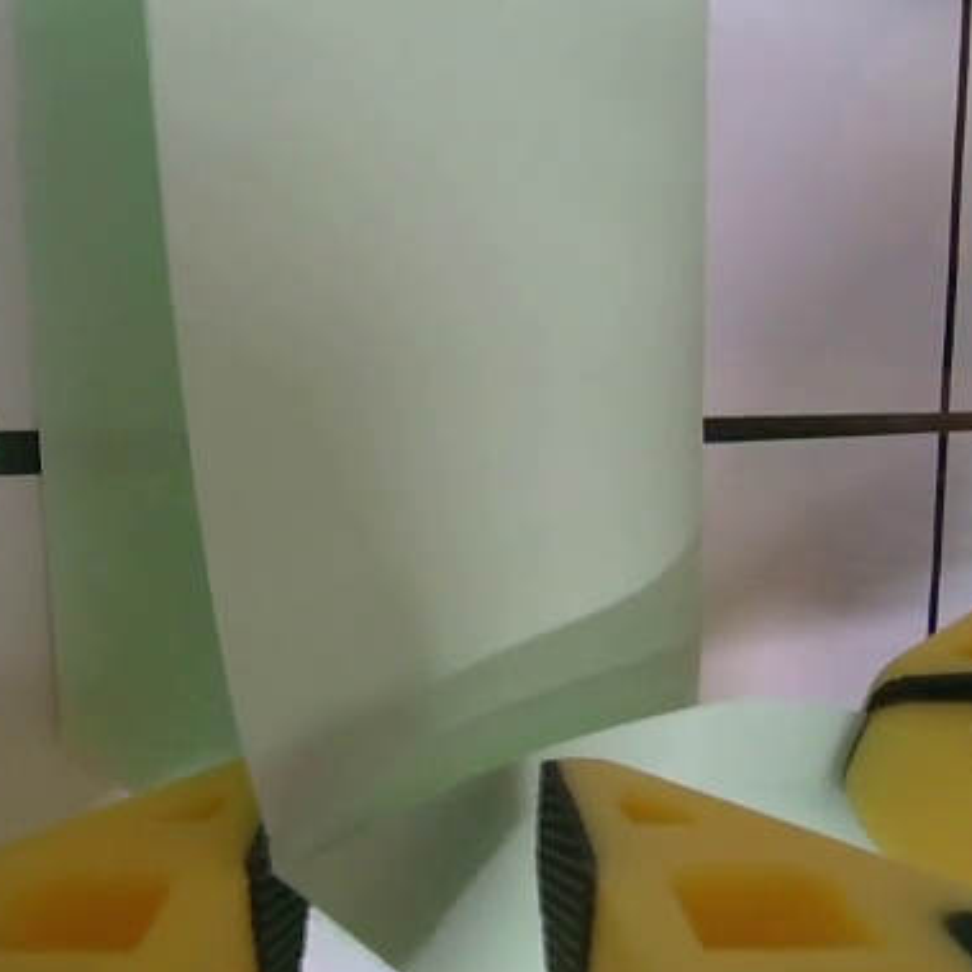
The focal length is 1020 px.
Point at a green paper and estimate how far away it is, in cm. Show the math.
Pixel: (139, 660)
Endpoints: (33, 304), (168, 288)
Size in the image = √((168 - 33)² + (304 - 288)²) = 136 px
Physical size ≈ 1.3 cm
Distance from the camera = focal length · physical size / size in the image = 1020 · 1.3 / 136 = 9.8 cm
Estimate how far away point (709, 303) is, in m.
0.15
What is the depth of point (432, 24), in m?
0.11
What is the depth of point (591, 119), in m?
0.13
